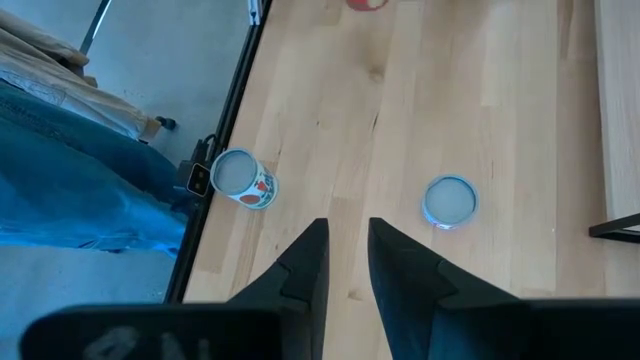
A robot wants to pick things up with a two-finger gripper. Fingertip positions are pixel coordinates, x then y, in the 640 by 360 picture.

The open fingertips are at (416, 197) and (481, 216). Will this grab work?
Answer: Yes

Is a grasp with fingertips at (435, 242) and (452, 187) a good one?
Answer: No

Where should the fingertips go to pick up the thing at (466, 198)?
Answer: [[417, 189], [479, 221]]

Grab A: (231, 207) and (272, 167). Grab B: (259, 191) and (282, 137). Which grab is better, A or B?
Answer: A

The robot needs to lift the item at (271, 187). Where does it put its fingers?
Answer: [[226, 204], [263, 154]]

